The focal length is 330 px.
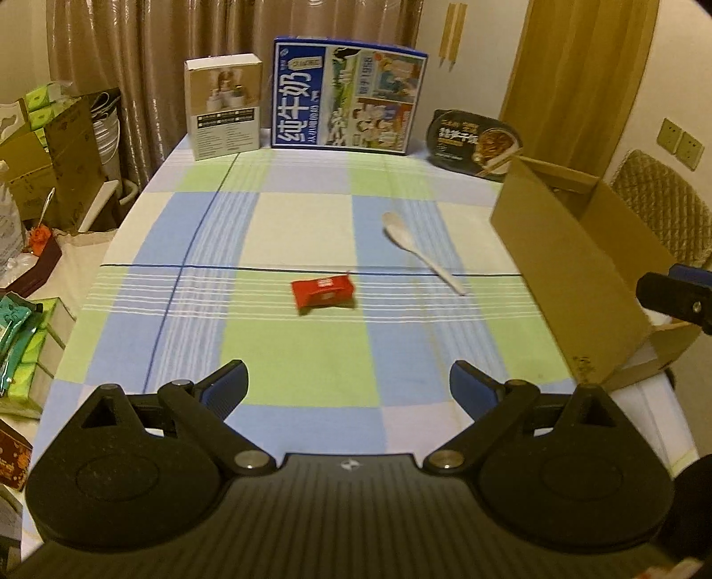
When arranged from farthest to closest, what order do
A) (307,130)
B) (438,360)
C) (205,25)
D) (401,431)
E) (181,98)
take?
(181,98)
(205,25)
(307,130)
(438,360)
(401,431)

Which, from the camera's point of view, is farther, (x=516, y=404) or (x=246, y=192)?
(x=246, y=192)

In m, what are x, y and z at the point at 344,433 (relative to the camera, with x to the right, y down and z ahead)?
(-0.005, 0.126, 0.260)

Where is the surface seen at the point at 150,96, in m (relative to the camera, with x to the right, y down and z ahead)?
(-0.915, -0.857, 1.144)

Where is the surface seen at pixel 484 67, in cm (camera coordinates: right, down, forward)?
(37.4, -60.0, 72.7)

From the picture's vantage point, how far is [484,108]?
77.1 cm

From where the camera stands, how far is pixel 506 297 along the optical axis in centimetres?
40.3

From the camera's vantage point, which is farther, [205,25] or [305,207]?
[205,25]

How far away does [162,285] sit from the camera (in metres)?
0.346

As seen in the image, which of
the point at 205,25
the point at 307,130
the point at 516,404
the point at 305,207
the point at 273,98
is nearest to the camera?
the point at 516,404

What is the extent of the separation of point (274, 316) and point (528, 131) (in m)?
0.813

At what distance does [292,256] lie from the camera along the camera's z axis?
40.7cm

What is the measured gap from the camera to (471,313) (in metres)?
0.376

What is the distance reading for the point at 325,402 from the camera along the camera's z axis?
0.915 feet

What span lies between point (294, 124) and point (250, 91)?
4.33 inches

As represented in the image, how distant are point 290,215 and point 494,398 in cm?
41.5

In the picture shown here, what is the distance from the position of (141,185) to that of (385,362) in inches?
65.51

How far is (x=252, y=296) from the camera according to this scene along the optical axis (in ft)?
1.163

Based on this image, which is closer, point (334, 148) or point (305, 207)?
point (305, 207)

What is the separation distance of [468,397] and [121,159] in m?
1.740

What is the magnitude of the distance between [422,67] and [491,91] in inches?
13.38

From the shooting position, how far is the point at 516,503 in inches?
1.71

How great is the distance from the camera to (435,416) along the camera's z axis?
27.8cm
